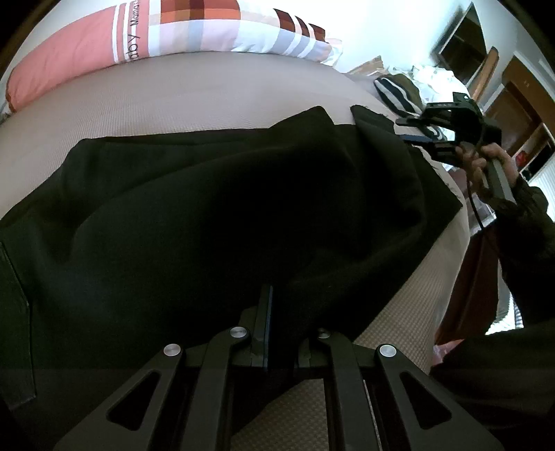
Which is closer to where the photo was taken from, the beige bed cover @ (194, 97) or pixel (346, 348)? Reply in plain English. -> Should be pixel (346, 348).
Which is closer to where the photo was taken from, pixel (321, 80) or pixel (189, 291)? Reply in plain English. -> Should be pixel (189, 291).
Which is closer to where the photo was taken from, pixel (202, 350) or pixel (340, 101)? Reply in plain English. -> Should be pixel (202, 350).
Which is closer to where the photo was taken from, pixel (309, 65) or pixel (408, 335)? Reply in plain English. -> Should be pixel (408, 335).
If you stretched a string from pixel (340, 101) straight to pixel (346, 348), how long would it be? Give it in metres. Reply in plain English. -> Best guess: 0.429 m.
What's the distance between pixel (309, 65) and the beige bed cover @ (194, 97)? Give it in metres. Reply in plain English. -> Straight line: 0.426 m.
